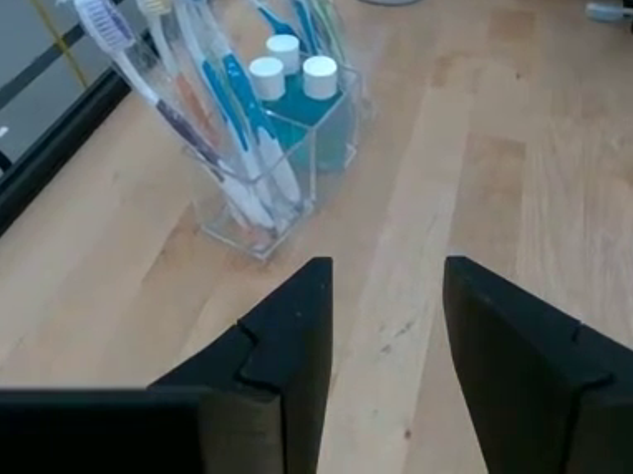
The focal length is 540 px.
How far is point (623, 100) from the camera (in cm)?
48.6
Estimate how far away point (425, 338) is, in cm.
32.8
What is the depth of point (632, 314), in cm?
34.1
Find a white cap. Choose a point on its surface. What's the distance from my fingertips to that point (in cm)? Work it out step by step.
Where the fingertips would meet: pixel (385, 274), depth ≈ 11.0 cm
White cap: pixel (318, 68), depth ≈ 35.3 cm
Ahead = object depth − fingertip depth = 35.3 − 11.0 = 24.3 cm
Right of the fingertips ≈ -2.1 cm
Down from the fingertips ≈ -9.3 cm
Straight-line distance = √(ahead² + right² + down²) = √(24.3² + (-2.1)² + (-9.3)²) = 26.1 cm
